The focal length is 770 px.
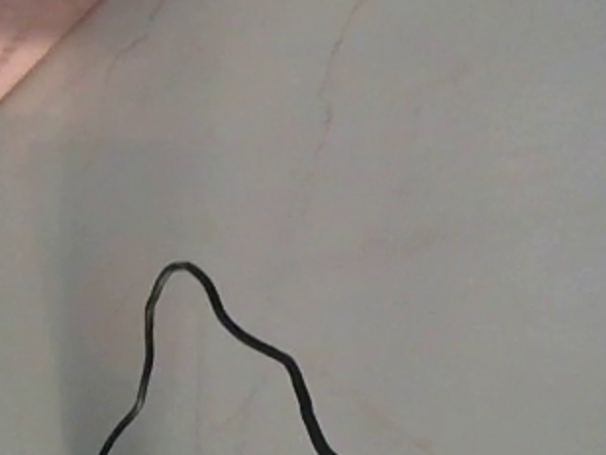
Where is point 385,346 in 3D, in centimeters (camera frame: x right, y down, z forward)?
(2.3, 3.3, 21.5)

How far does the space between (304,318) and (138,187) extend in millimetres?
124

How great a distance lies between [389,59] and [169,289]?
15.4 centimetres

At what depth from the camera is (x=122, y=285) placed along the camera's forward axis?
356mm

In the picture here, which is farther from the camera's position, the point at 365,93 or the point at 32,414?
the point at 32,414

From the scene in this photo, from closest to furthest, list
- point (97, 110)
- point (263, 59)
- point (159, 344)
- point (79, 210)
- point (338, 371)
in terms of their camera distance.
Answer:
point (338, 371) < point (263, 59) < point (159, 344) < point (97, 110) < point (79, 210)

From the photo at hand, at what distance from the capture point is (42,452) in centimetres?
46.9

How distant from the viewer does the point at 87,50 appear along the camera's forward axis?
0.369 metres

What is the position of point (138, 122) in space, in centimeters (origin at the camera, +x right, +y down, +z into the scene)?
(-7.0, -4.4, 33.3)

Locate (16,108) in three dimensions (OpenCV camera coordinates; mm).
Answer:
(-167, -69, 461)

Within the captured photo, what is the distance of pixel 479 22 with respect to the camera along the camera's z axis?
0.181m

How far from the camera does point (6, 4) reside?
1.074 ft

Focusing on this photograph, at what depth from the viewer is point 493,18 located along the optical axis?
0.583 feet

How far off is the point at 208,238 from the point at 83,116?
0.128 meters

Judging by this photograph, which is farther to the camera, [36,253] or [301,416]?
[36,253]

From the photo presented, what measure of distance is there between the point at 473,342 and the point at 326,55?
0.312 ft

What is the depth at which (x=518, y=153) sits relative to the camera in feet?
0.572

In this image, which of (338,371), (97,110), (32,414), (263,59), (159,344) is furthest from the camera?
(32,414)

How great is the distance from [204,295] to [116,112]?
10.3cm

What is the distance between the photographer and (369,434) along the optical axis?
22.3cm

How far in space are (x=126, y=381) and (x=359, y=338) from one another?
0.571 ft

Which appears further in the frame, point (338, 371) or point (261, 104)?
point (261, 104)

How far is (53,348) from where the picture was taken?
17.28 inches
